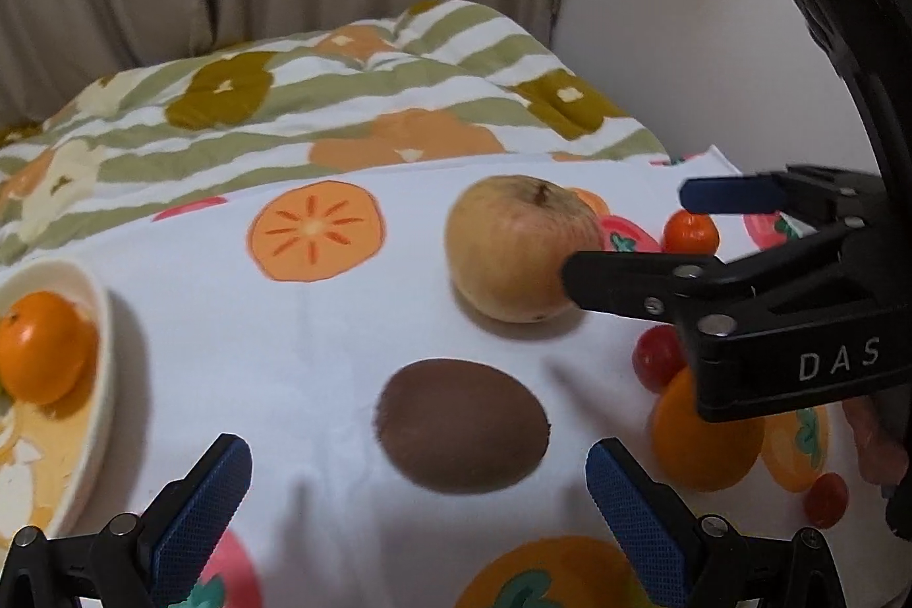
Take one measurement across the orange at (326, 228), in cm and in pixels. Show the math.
Physical size ≈ 8.1 cm
Edge pixels: (249, 254), (379, 211)
Size in the image = √((379 - 249)² + (254 - 211)²) = 137 px
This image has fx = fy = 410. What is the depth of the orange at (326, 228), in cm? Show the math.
Depth = focal length × physical size / size in the image = 410 × 8.1 / 137 = 24.2 cm
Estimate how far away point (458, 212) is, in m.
0.167
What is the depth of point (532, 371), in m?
0.183
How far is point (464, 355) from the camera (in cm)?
18.7
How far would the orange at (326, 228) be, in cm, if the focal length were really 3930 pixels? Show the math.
Depth = focal length × physical size / size in the image = 3930 × 8.1 / 137 = 232.4 cm
